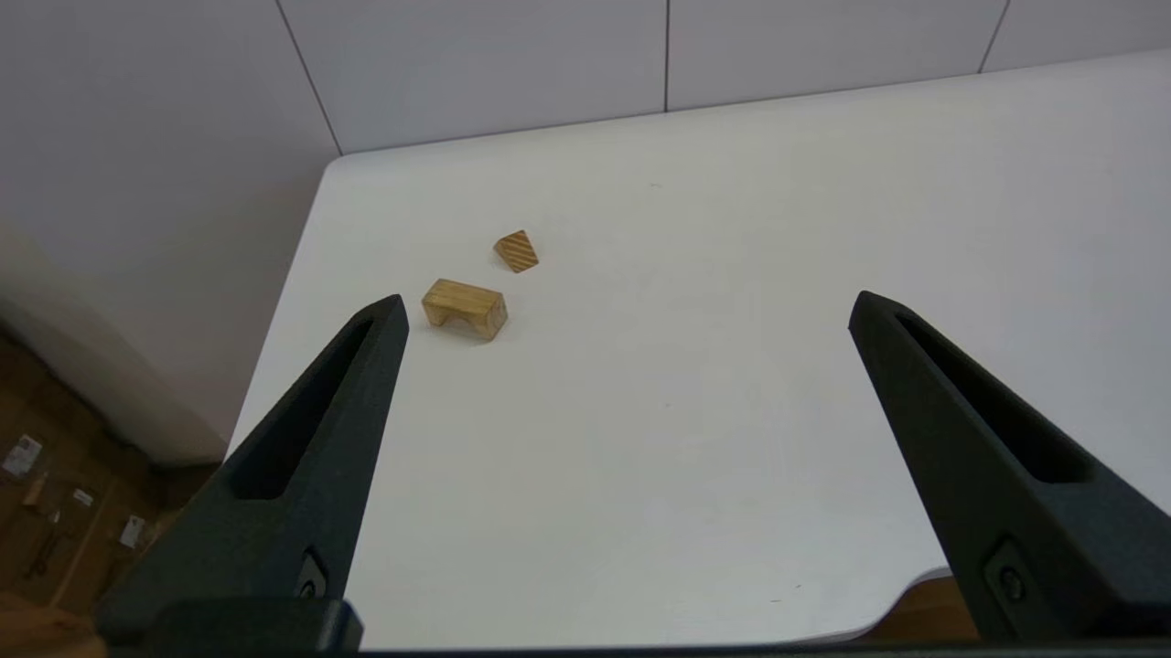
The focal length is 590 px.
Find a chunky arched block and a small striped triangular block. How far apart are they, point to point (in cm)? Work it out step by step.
Chunky arched block: at (464, 307), depth ≈ 46.6 cm
Small striped triangular block: at (518, 251), depth ≈ 53.6 cm
Difference in the image plane ≈ 6.4 cm
Depth difference = 53.6 - 46.6 = 7.0 cm
Distance = √(difference in the image plane² + depth difference²) = √(6.4² + 7.0²) = 9.5 cm
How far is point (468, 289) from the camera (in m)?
0.48
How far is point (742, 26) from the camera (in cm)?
65.6
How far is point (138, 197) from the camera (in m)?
0.70
